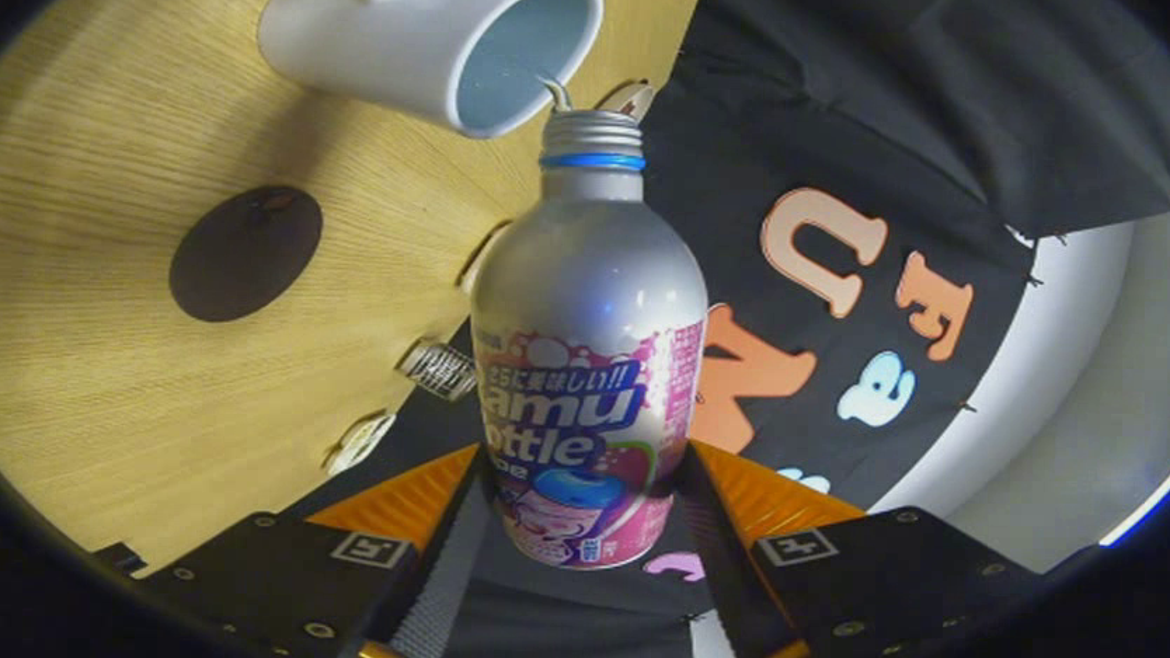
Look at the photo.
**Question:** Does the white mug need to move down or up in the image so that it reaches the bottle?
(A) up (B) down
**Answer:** B

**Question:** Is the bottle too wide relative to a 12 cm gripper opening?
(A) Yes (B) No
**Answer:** B

